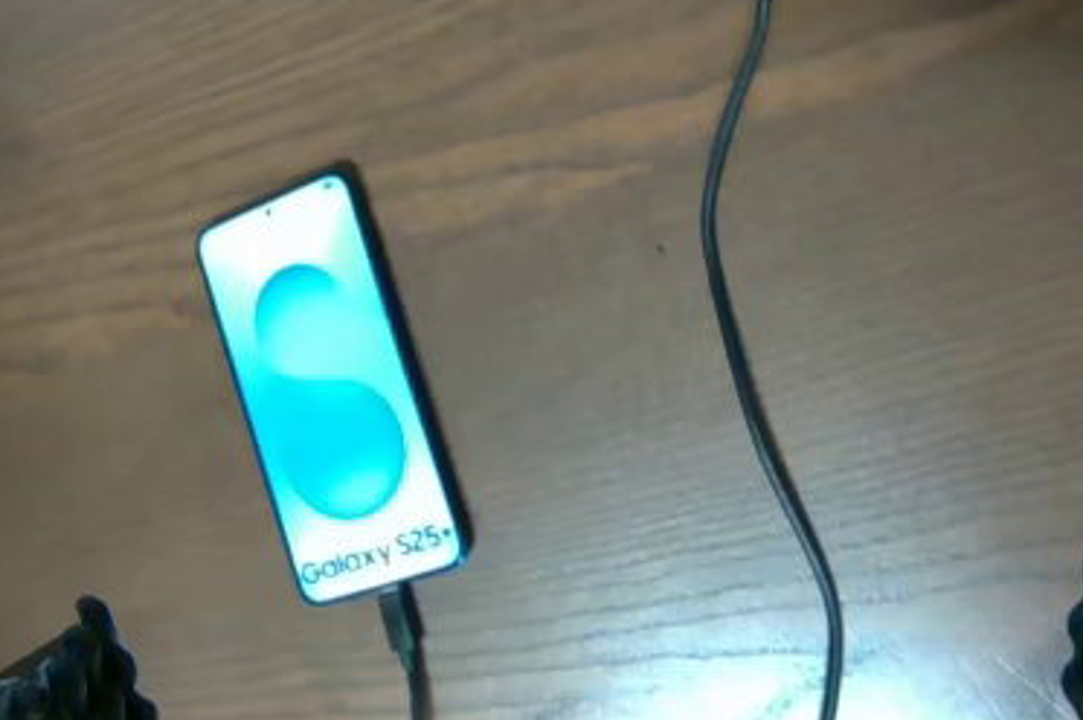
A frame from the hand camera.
Input: Estimate the distance from the camera to the phone.
a. 167.3 centimetres b. 78.4 centimetres c. 36.8 centimetres d. 357.0 centimetres
Output: c. 36.8 centimetres
Input: Give an estimate of the overall length of the phone.
a. 15.6 centimetres b. 8.1 centimetres
Output: a. 15.6 centimetres
